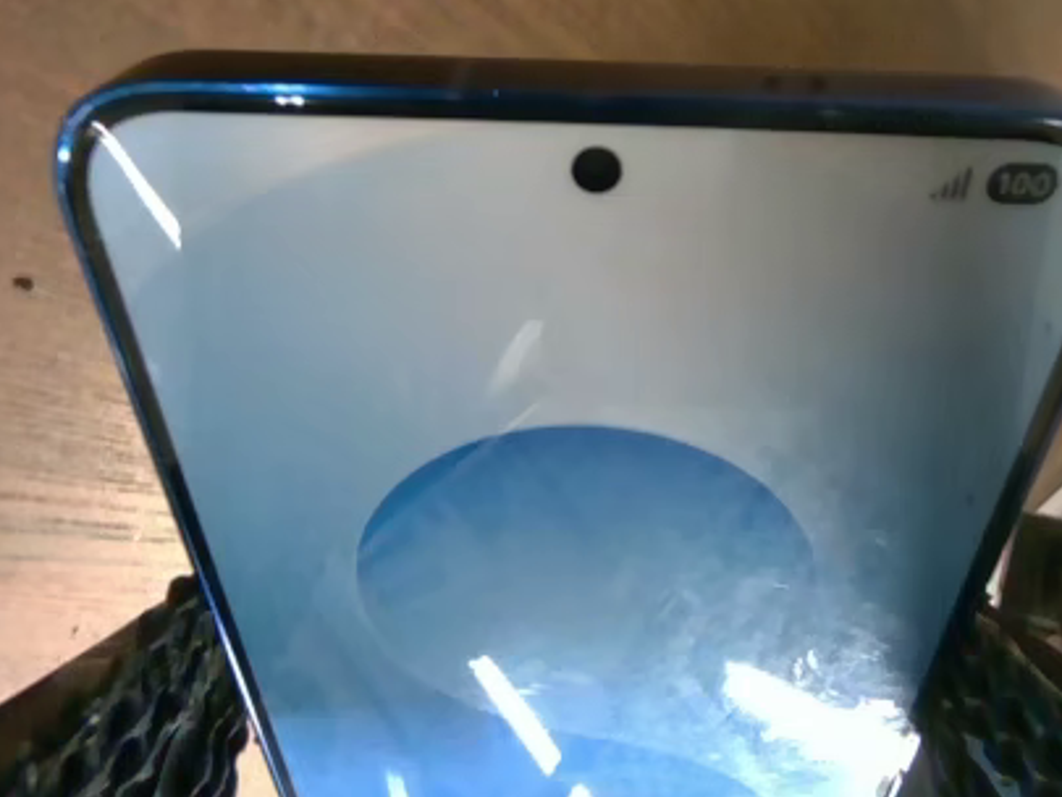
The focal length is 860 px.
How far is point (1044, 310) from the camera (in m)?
0.065
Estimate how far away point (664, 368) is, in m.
0.069
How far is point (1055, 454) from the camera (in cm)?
56.2
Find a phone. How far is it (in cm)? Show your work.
Location: (607, 339)
Opposite edges: (144, 423), (1045, 445)
Apparent size = √((1045 - 144)² + (445 - 423)²) = 901 px
Actual size ≈ 7.7 cm
Depth = focal length × actual size / apparent size = 860 × 7.7 / 901 = 7.3 cm
